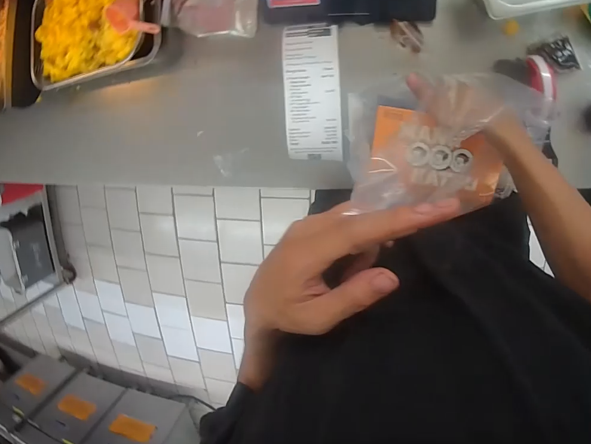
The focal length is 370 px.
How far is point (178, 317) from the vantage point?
169.9cm

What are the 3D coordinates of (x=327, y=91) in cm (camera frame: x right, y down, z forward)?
(4.3, -18.1, 49.3)

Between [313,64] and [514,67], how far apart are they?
0.999 feet

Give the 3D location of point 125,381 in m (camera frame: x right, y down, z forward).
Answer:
(-1.074, 1.024, 1.989)

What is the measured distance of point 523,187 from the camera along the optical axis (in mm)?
320

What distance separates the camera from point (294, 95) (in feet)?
1.65

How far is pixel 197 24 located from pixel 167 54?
82mm

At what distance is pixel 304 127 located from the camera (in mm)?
519

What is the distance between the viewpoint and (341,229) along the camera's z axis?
212 millimetres

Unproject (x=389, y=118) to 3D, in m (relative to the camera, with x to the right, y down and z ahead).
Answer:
(0.115, -0.126, 0.430)

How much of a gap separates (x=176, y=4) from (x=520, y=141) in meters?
0.55

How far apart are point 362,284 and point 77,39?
24.85 inches

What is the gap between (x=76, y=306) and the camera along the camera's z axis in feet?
5.97

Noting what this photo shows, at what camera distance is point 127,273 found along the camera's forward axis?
5.384ft

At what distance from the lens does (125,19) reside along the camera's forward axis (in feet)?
1.49

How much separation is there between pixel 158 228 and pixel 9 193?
0.79m

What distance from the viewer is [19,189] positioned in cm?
139.2
